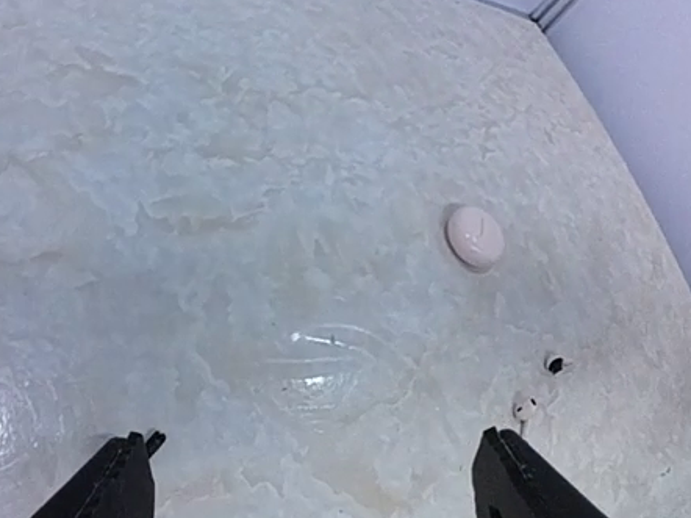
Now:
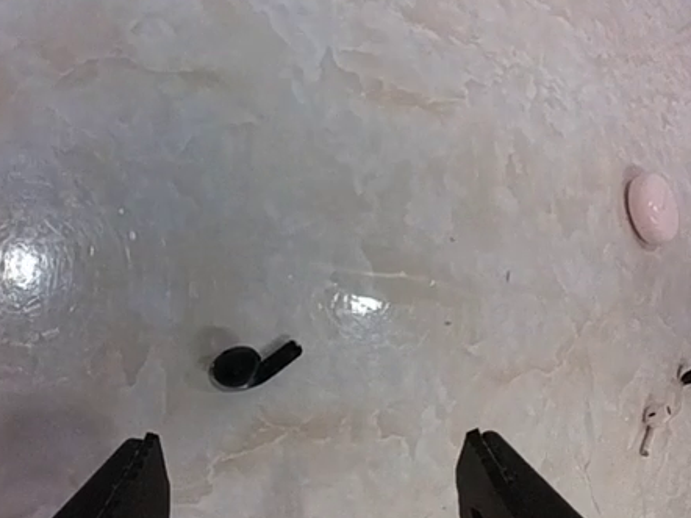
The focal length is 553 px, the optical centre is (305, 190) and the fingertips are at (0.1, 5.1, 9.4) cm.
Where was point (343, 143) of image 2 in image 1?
[165, 276]
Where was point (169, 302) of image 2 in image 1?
[63, 424]
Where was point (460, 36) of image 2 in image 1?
[254, 154]
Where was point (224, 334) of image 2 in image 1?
[106, 437]
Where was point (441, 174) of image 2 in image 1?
[254, 275]
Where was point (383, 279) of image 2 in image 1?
[219, 369]
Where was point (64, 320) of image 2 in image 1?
out of view
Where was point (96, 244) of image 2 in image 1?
[3, 396]
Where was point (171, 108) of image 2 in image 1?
[32, 286]
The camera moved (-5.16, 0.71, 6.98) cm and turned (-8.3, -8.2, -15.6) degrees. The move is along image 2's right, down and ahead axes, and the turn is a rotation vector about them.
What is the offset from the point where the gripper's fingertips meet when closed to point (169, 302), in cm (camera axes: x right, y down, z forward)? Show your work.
In image 1: (63, 424)
Lens distortion: too large to triangulate
Estimated depth ≈ 17.1 cm
Right of the camera ≈ -4.3 cm
Down from the camera ≈ 3.6 cm
From the fingertips = (right, down, depth) - fingertips = (-4.3, 3.6, 17.1) - (0.1, 5.1, 9.4) = (-4.4, -1.5, 7.7) cm
Between the fingers? no
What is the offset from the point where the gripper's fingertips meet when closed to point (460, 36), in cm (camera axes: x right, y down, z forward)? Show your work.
In image 1: (254, 154)
Lens distortion: too large to triangulate
Estimated depth ≈ 28.1 cm
Right of the camera ≈ 8.3 cm
Down from the camera ≈ -8.2 cm
From the fingertips = (right, down, depth) - fingertips = (8.3, -8.2, 28.1) - (0.1, 5.1, 9.4) = (8.2, -13.3, 18.7) cm
Between the fingers? no
